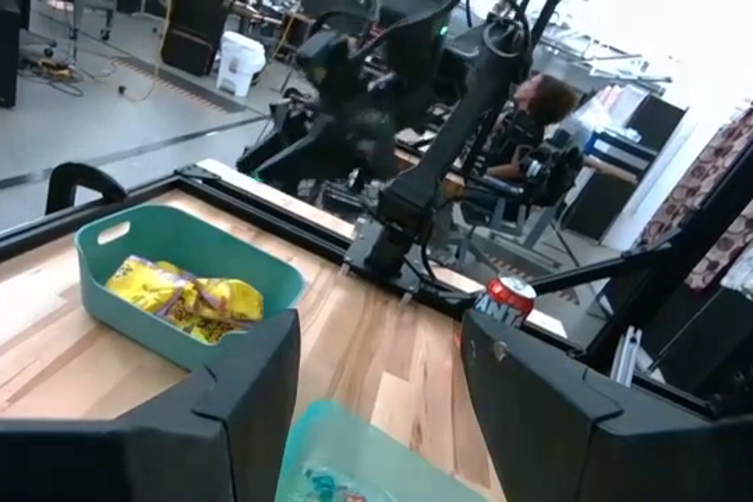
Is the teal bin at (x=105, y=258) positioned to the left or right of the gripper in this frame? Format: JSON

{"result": "left"}

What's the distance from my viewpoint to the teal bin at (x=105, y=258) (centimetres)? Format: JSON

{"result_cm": 46.4}

